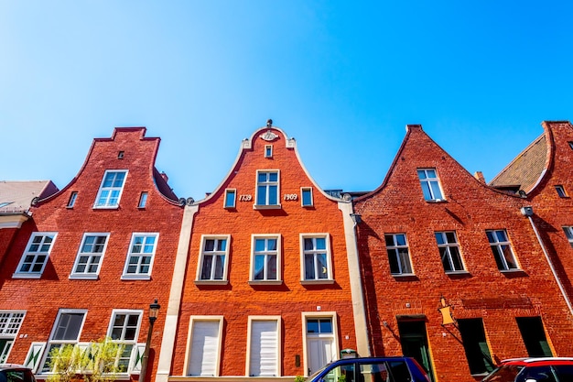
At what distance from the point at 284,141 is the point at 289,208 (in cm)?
461

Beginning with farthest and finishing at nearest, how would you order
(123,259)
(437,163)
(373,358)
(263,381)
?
1. (437,163)
2. (123,259)
3. (263,381)
4. (373,358)

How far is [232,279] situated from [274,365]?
12.6 ft

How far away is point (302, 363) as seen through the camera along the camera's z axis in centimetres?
1194

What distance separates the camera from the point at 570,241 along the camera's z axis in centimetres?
1434

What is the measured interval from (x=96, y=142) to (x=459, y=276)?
815 inches

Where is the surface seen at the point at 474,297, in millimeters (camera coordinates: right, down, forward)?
(7889, 4453, 13109)

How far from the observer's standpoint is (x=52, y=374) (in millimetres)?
11547

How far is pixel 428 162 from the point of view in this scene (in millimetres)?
17188

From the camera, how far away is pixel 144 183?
1684 centimetres

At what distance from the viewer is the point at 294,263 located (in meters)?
14.2

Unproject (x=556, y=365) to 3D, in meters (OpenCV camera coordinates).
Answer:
(5.91, 3.80, 6.83)

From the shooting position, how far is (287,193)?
1638 centimetres

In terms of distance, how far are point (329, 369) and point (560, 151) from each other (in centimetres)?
1846

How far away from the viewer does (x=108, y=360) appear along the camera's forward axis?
11539mm

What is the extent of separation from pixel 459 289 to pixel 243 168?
11936 millimetres

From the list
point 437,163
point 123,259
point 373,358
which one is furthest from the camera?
point 437,163

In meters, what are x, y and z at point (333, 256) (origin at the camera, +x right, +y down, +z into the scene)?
(2.16, 3.02, 14.30)

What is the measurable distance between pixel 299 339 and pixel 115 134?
15.8 meters

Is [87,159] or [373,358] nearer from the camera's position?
[373,358]

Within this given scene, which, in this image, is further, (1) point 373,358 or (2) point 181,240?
(2) point 181,240

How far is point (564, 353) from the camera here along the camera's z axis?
11953 millimetres
